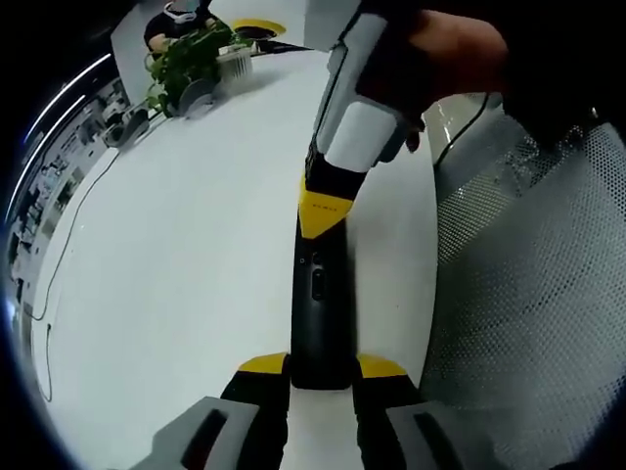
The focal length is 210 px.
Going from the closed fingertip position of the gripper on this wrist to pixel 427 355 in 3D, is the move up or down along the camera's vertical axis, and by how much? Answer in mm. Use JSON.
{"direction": "down", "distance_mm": 24}

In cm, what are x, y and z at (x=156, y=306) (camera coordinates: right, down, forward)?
(-15.3, 5.0, 13.8)

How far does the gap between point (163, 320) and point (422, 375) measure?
0.210 metres

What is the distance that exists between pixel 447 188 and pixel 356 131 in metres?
0.158

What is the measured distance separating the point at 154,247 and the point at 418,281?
0.846 feet

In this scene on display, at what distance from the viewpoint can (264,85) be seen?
390 millimetres

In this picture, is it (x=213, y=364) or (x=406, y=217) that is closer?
(x=213, y=364)

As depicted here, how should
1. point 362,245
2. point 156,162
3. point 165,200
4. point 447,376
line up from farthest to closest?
1. point 156,162
2. point 165,200
3. point 362,245
4. point 447,376

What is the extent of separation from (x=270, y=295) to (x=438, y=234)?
0.500 feet

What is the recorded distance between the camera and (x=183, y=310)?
5.42 inches

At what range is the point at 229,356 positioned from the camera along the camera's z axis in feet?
0.403

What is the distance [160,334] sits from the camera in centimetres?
12.6

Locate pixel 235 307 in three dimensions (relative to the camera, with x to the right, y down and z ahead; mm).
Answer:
(-66, 42, 140)

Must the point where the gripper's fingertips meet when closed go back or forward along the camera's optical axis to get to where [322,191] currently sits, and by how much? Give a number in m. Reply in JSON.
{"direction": "back", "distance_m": 0.024}

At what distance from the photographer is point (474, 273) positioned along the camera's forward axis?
0.381ft

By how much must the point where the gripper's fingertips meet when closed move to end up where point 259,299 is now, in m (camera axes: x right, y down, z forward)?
(-0.044, -0.016, 0.020)

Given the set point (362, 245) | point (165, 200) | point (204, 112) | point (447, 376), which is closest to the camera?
point (447, 376)

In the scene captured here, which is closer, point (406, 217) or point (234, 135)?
point (406, 217)

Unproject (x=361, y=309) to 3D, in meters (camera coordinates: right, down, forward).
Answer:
(0.026, 0.041, 0.139)

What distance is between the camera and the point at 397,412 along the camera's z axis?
57 millimetres

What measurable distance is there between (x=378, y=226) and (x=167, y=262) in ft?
0.655

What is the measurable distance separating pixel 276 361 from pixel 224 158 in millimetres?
248

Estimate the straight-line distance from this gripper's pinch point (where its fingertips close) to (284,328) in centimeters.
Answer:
2.7

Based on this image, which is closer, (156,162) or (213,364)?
(213,364)

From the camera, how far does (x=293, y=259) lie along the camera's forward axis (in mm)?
148

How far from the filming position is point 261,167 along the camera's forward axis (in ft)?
0.696

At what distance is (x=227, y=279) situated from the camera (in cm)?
15.1
